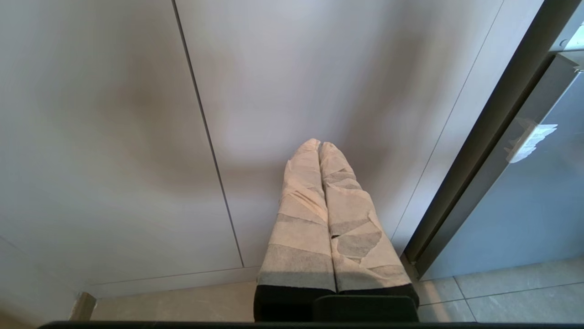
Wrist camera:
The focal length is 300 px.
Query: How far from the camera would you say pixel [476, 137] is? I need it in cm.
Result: 65.1cm
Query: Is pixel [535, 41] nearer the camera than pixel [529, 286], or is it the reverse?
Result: Pixel [535, 41]
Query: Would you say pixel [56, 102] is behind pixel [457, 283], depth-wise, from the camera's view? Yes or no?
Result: No
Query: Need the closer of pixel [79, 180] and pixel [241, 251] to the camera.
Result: Pixel [79, 180]
